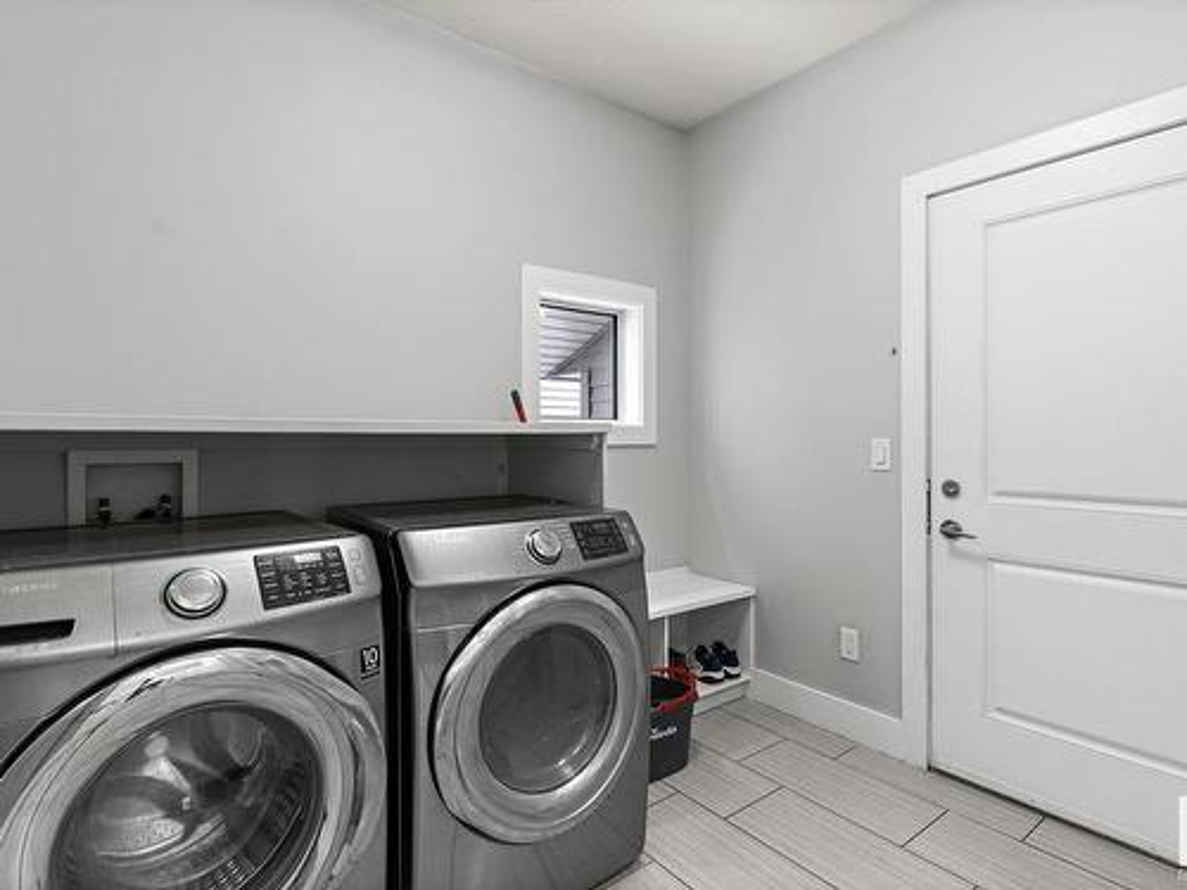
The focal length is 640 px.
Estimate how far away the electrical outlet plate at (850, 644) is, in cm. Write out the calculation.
Edges: (849, 627), (849, 661)
Physical size across the line of sight ~ 12.9 cm
Apparent size = 661 - 627 = 34 px
Distance from the camera = focal length * physical size / apparent size = 640 * 12.9 / 34 = 242.8 cm
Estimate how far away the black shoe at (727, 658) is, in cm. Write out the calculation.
Edges: (718, 641), (736, 679)
Physical size across the line of sight ~ 17.9 cm
Apparent size = sqrt((736 - 718)**2 + (679 - 641)**2) = 42 px
Distance from the camera = focal length * physical size / apparent size = 640 * 17.9 / 42 = 272.8 cm
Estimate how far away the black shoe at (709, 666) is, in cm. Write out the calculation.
Edges: (703, 644), (712, 683)
Physical size across the line of sight ~ 16.8 cm
Apparent size = sqrt((712 - 703)**2 + (683 - 644)**2) = 40 px
Distance from the camera = focal length * physical size / apparent size = 640 * 16.8 / 40 = 268.8 cm
